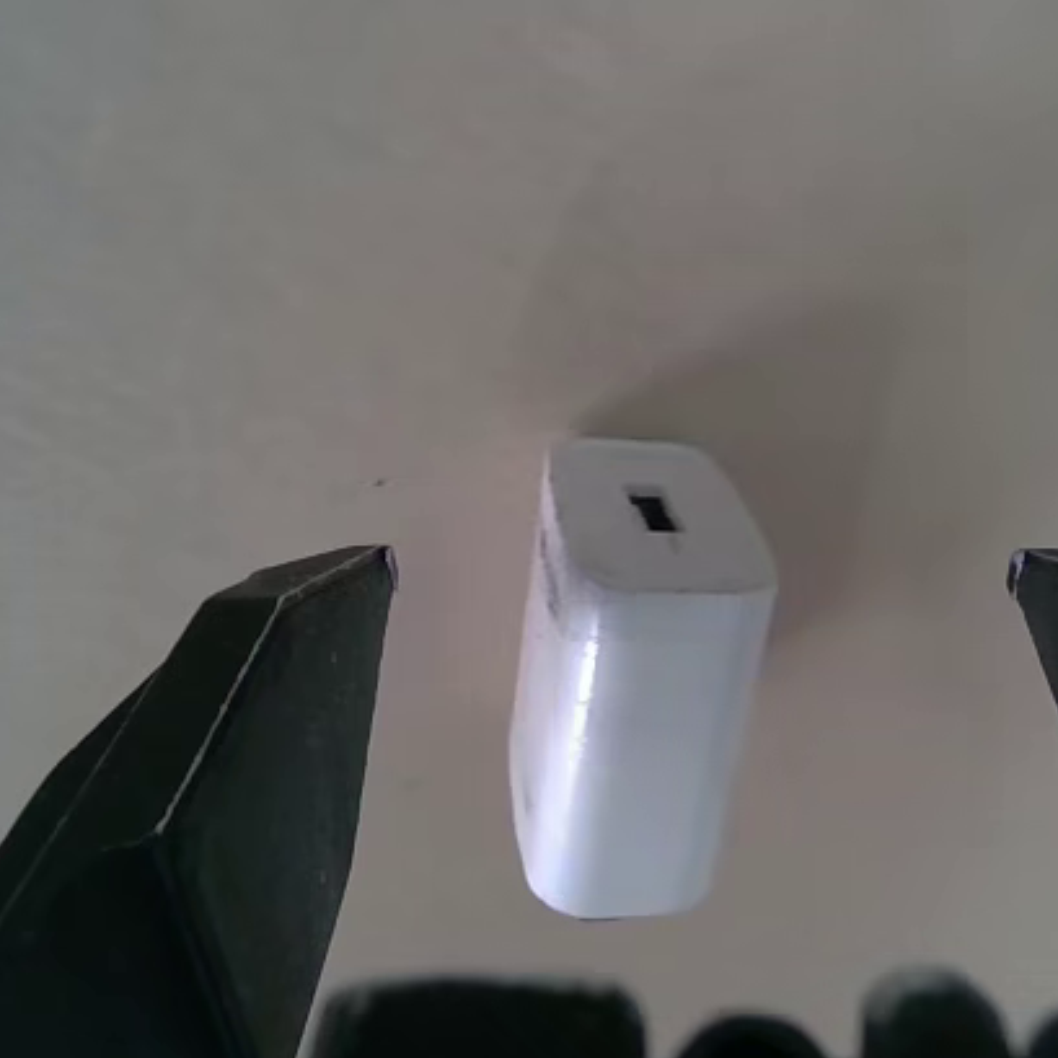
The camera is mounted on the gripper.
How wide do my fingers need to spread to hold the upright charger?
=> roughly 2.8 cm
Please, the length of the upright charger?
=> roughly 6.0 cm
